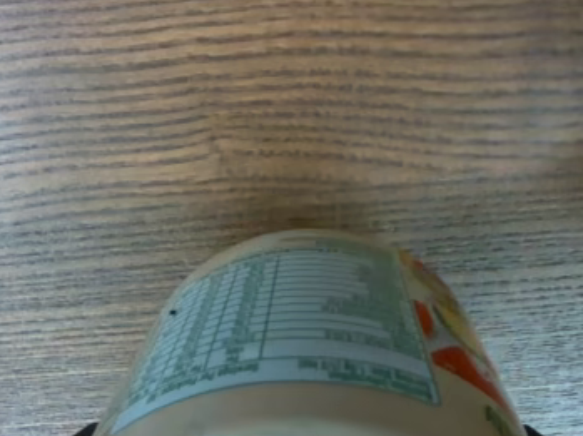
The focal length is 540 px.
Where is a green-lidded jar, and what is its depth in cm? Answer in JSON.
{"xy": [309, 431], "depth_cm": 5.5}
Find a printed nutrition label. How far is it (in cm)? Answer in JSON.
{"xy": [299, 314], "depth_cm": 7.1}
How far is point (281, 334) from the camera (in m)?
0.067
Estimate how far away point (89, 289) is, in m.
0.131
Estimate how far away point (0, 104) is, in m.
0.117
